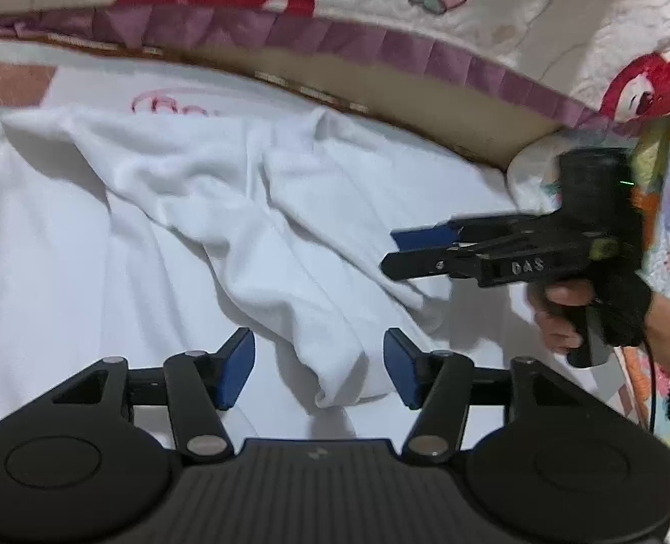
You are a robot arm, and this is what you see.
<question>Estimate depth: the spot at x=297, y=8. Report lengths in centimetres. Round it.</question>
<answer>It's roughly 32 cm from the lens.</answer>
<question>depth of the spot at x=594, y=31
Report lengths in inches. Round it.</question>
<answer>It's about 15 in away.</answer>
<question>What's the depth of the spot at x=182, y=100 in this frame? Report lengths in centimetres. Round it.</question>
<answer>Roughly 28 cm.</answer>
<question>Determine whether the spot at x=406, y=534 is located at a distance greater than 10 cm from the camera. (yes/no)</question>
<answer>no</answer>
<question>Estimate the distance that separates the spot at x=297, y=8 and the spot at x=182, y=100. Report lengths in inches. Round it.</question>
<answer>Approximately 6 in.</answer>
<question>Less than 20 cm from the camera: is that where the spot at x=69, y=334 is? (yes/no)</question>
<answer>yes</answer>
